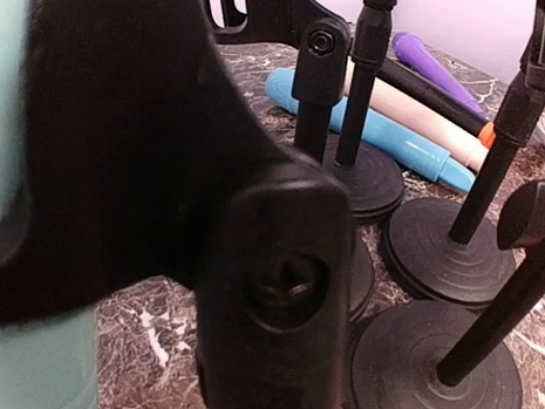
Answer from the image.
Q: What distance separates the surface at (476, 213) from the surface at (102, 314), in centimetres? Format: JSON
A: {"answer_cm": 24.8}
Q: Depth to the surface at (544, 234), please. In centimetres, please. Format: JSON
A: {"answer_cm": 10.2}
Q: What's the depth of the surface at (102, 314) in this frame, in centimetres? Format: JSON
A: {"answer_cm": 22.4}
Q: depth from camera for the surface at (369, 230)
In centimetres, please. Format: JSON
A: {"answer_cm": 29.6}
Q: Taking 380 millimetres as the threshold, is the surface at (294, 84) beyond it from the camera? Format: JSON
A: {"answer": false}
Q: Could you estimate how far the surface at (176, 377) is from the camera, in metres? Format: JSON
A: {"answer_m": 0.200}
